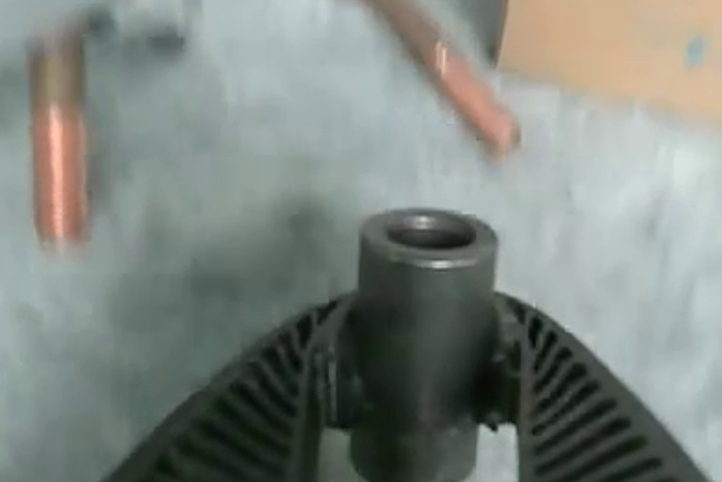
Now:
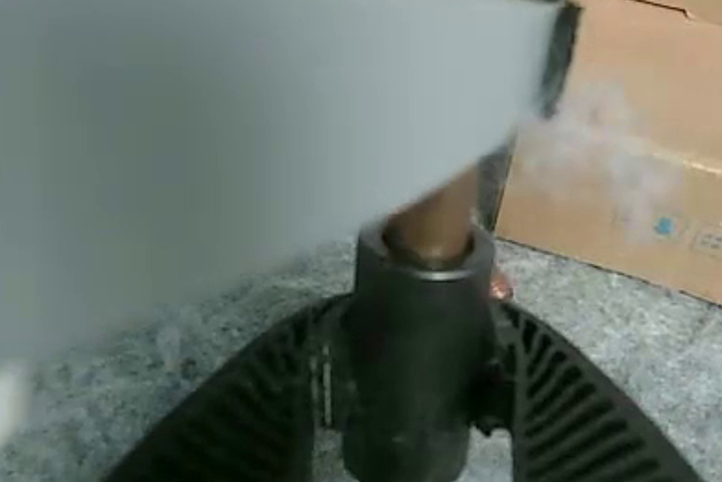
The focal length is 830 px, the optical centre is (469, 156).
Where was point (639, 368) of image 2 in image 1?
[668, 214]
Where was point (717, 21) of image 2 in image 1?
out of view
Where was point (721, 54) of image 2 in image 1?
out of view
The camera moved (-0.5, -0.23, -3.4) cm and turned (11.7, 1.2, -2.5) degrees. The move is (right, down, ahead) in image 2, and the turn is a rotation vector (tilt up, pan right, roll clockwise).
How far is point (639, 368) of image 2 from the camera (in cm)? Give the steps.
Same point in image 1: (668, 214)
Lens distortion: small
With the camera's turn undone = (668, 214) rotated by (-11.7, -1.2, 2.5) degrees = (650, 397)
Shift in y = 397 - 368 = 29 px
Pixels from centre = 397 - 156 = 241 px
Depth = (focal length × move down - pixels from centre × move ahead) / shift = (830 × (-0.23) - 241 × (-3.4)) / 29 = (-190.9 - (-819.4)) / 29 = 628.5 / 29 = 21.7 cm
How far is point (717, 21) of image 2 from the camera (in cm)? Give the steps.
Same point in image 1: out of view, so can't triangulate
Depth by eye ≈ 34.6 cm
